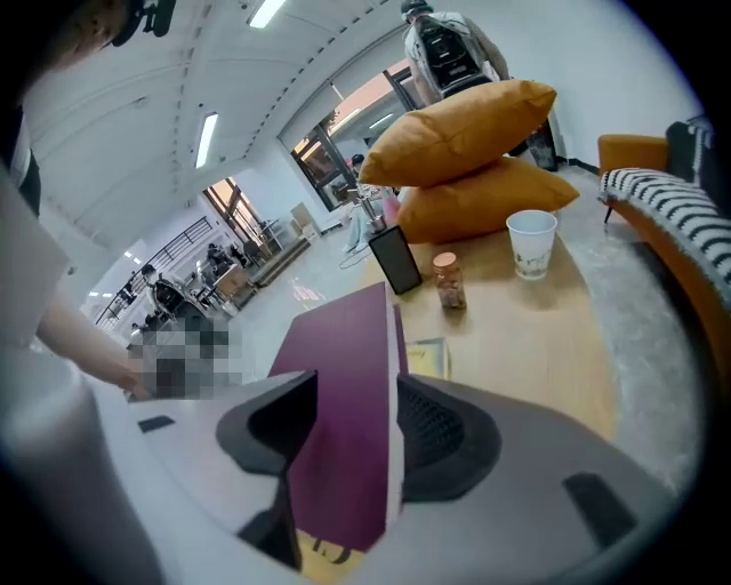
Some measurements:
Depth comparison between pixel (239, 346) and pixel (222, 307): which is farther? Answer in a sentence. Answer: My answer is pixel (222, 307).
Determine whether pixel (250, 206) or pixel (439, 346) is closer to the camera. Tell me briefly. Answer: Pixel (439, 346), it seems.
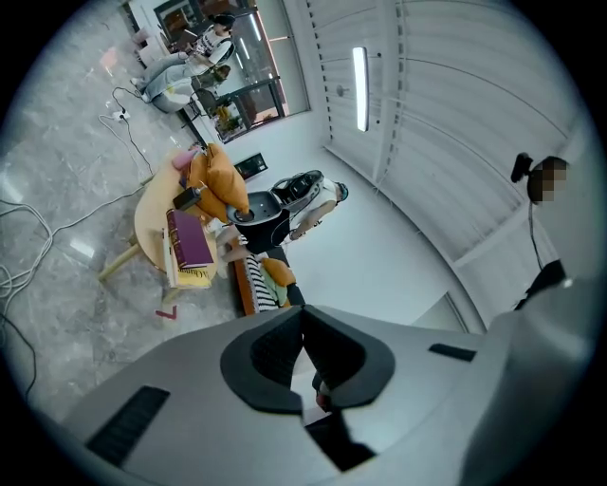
Depth comparison between pixel (206, 246) and the book at (189, 237): which is farther? Answer in a sentence. Answer: My answer is pixel (206, 246).
Determine whether pixel (354, 176) or pixel (404, 252) is closer to the camera. Tell me briefly. Answer: Pixel (404, 252), it seems.
